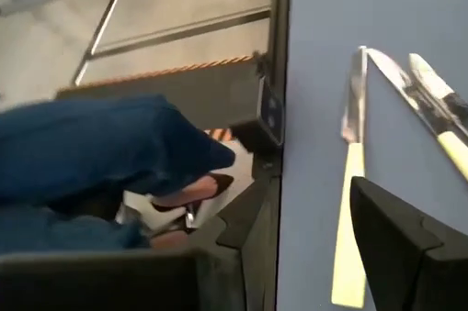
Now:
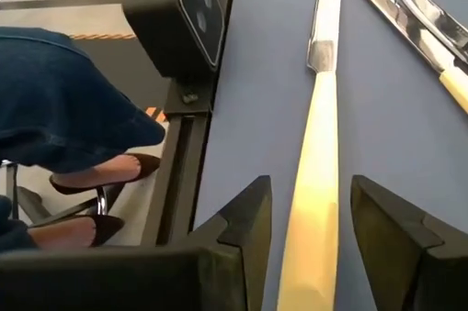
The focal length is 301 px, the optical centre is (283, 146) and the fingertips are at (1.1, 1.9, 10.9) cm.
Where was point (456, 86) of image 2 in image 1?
[448, 147]
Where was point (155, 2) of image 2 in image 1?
[246, 120]
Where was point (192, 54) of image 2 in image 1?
[266, 140]
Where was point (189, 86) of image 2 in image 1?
[266, 157]
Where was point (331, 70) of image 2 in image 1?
[359, 142]
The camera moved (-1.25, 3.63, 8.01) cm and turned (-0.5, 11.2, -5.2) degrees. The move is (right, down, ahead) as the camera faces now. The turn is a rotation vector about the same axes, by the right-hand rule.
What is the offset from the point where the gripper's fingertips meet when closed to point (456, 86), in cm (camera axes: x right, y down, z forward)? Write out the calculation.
Match in image 1: (448, 147)
Lens distortion: small
Corrected for the turn = (448, 147) rotated by (0.5, -11.2, 5.2) degrees = (378, 156)
Shift in x = 378 - 456 = -78 px
Pixels from centre = 378 - 283 = 95 px
Depth = (focal length * move right - pixels from centre * move ahead) / shift = (301 * (-1.25) - 95 * 8.01) / (-78) = (-376.25 - 760.95) / (-78) = -1137.2 / (-78) = 14.6 cm
Right of the camera = (x - centre x) * depth / focal length = (456 - 283) * 14.6 / 301 = 8.4 cm
Down from the camera = (y - centre y) * depth / focal length = (86 - 146) * 14.6 / 301 = -2.9 cm
Offset = (right, down, depth) - fingertips = (8.4, -2.9, 14.6) - (1.1, 1.9, 10.9) = (7.3, -4.8, 3.7) cm
Between the fingers? no
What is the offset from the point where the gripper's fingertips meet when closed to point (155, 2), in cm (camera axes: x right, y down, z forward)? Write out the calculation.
Match in image 1: (246, 120)
Lens distortion: small
Corrected for the turn = (246, 120) rotated by (0.5, -11.2, 5.2) degrees = (187, 110)
Shift in y = 110 - 2 = 108 px
Pixels from centre = 110 - 146 = -36 px
Depth = (focal length * move down - pixels from centre * move ahead) / shift = (301 * 3.63 - (-36) * 8.01) / 108 = (1092.63 - (-288.36)) / 108 = 1380.99 / 108 = 12.8 cm
Right of the camera = (x - centre x) * depth / focal length = (155 - 283) * 12.8 / 301 = -5.4 cm
Down from the camera = (y - centre y) * depth / focal length = (2 - 146) * 12.8 / 301 = -6.1 cm
Offset = (right, down, depth) - fingertips = (-5.4, -6.1, 12.8) - (1.1, 1.9, 10.9) = (-6.5, -8.0, 1.9) cm
Between the fingers? no
